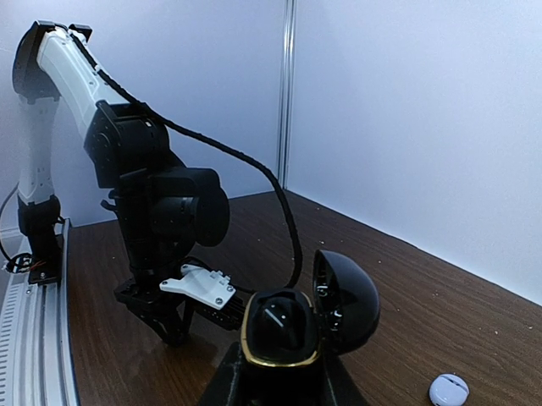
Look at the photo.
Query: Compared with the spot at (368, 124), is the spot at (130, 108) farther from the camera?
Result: No.
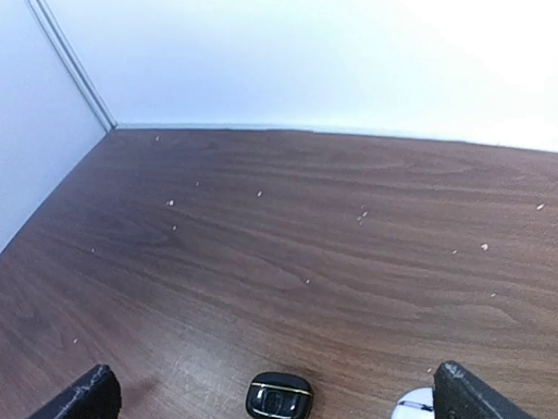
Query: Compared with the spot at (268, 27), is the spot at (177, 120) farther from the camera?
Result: Yes.
